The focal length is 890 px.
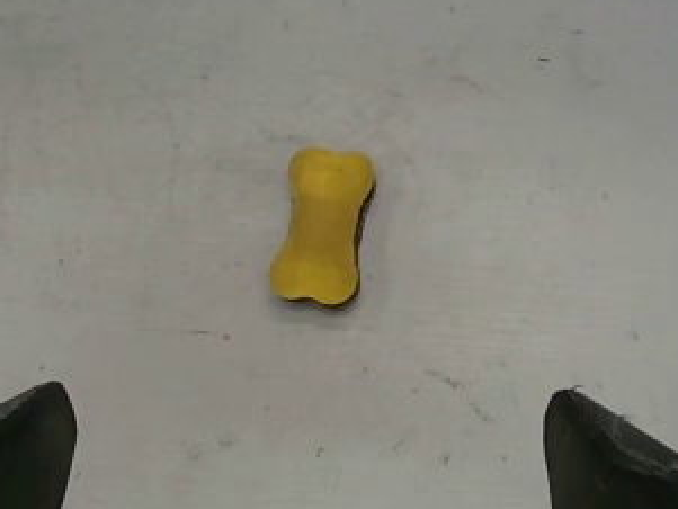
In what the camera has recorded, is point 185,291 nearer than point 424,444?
No

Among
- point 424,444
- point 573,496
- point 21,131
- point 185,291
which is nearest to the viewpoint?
point 573,496

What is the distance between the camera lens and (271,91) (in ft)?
1.452

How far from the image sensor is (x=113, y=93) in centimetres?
45.0

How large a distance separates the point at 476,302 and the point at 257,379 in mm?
107

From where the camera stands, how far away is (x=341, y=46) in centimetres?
44.5

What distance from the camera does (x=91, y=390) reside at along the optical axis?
1.361 feet

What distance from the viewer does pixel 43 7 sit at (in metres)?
0.466

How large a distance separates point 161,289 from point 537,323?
17.8 cm

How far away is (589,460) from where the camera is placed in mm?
122

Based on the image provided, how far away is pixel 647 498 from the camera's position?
0.098m

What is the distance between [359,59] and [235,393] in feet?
0.570

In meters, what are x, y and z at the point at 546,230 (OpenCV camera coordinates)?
(0.097, -0.011, 0.413)

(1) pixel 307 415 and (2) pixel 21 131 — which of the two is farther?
(2) pixel 21 131

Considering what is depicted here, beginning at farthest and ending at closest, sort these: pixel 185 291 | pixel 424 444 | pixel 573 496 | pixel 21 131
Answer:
pixel 21 131 > pixel 185 291 > pixel 424 444 > pixel 573 496

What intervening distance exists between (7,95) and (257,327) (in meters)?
0.180

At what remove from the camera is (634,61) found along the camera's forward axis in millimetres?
429

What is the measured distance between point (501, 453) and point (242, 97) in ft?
0.696

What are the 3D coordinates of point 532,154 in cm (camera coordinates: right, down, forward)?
(9.2, -4.7, 42.2)

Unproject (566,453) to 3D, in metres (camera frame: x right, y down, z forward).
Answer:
(0.035, 0.031, 0.134)

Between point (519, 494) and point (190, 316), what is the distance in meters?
0.172

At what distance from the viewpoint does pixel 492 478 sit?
0.388 metres
